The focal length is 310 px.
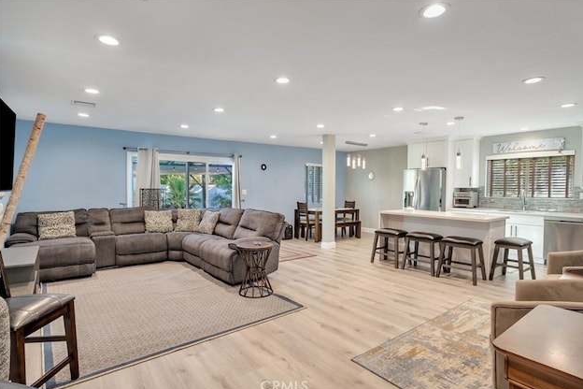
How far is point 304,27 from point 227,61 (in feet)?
2.90

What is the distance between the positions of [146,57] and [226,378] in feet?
8.57

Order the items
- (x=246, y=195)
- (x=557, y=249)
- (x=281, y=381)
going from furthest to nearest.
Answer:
(x=246, y=195), (x=557, y=249), (x=281, y=381)

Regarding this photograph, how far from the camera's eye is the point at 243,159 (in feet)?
26.0

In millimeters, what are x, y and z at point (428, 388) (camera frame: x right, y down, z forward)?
(909, 1287, 2068)

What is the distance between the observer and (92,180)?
6.02 meters

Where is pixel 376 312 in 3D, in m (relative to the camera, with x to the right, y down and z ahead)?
(0.91, 1.25, 3.31)

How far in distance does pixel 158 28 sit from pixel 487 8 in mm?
2119

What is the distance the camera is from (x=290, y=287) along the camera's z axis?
4143mm

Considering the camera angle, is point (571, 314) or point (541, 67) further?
point (541, 67)

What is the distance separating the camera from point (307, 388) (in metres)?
2.08

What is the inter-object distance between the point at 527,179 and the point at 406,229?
2737 millimetres

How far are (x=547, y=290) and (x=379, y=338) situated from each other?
131 cm

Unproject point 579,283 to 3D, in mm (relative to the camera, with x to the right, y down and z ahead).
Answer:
(1907, 590, 2052)

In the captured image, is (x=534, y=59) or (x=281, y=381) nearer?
(x=281, y=381)

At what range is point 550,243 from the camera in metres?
5.22

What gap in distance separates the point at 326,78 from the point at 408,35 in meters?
1.03

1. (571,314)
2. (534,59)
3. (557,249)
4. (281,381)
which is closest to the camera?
(571,314)

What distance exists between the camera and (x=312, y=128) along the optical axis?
236 inches

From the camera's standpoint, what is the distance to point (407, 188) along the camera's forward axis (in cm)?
748

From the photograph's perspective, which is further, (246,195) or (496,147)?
(246,195)

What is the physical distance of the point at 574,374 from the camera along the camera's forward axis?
88 cm

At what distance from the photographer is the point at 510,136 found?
6212 mm
